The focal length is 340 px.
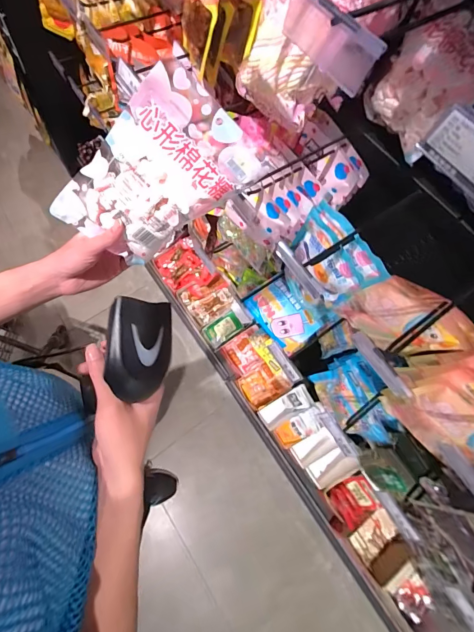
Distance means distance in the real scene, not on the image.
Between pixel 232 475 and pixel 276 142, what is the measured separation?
1.14 metres

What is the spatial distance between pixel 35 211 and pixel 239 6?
141.3 centimetres

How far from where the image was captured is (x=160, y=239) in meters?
0.41

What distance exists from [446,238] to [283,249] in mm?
374

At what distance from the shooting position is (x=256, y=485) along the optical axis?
4.337ft

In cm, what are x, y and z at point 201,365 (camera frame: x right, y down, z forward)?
(-15.5, 18.1, 140.3)

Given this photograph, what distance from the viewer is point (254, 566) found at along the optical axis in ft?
4.09

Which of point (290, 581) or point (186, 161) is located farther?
point (290, 581)

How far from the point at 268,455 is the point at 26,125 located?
6.037 ft

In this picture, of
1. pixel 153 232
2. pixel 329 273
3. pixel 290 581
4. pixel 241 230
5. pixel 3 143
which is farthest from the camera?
pixel 3 143

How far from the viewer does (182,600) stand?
50.36 inches

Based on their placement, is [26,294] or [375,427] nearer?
[26,294]

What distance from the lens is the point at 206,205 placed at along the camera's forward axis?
0.39 m

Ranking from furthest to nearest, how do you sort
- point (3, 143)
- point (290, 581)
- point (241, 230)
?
point (3, 143) > point (290, 581) > point (241, 230)

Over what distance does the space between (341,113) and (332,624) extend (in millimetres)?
1551

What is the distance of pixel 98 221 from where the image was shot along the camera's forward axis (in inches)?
16.12

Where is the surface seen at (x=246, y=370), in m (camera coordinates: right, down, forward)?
(0.023, 0.177, 1.273)

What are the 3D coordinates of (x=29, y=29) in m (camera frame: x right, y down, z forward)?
(-0.626, -0.872, 0.834)

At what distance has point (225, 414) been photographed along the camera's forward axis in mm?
1374

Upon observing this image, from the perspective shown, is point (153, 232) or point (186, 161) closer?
point (186, 161)

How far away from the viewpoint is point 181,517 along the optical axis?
129.0cm

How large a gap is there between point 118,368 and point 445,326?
1.746 ft

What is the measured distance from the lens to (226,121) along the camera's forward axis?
0.33 metres
